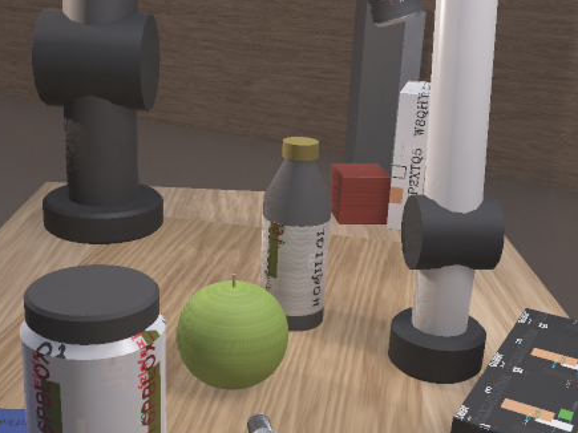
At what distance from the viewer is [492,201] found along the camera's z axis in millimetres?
589

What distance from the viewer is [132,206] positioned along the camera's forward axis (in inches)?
34.03

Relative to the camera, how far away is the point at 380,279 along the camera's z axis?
79.5cm

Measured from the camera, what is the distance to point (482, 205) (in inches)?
23.03

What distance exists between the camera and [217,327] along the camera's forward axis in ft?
1.784

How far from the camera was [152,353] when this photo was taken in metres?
0.378

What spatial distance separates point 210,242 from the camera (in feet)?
2.854

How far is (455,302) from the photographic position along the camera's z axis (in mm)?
597

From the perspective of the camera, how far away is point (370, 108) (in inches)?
86.20

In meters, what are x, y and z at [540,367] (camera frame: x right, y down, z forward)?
(0.160, 0.096, 0.501)
